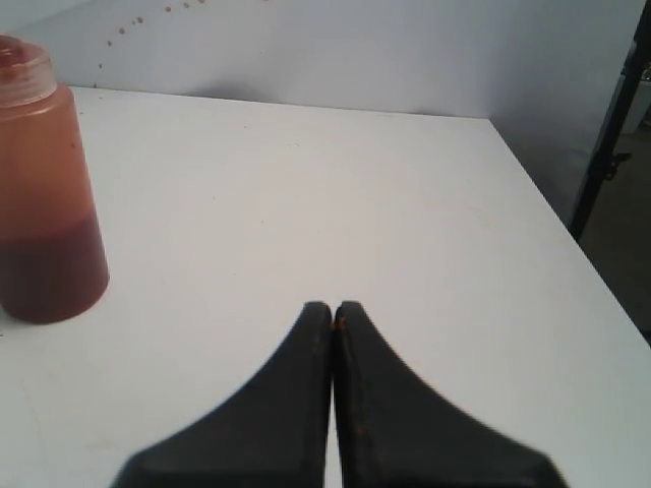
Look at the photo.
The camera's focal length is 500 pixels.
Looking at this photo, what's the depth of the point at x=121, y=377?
Depth: 12.4 inches.
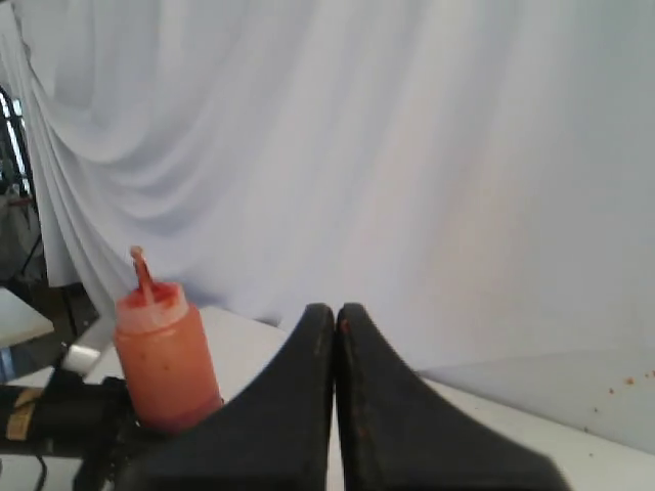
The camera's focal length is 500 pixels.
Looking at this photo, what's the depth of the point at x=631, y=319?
Depth: 19.9 inches.
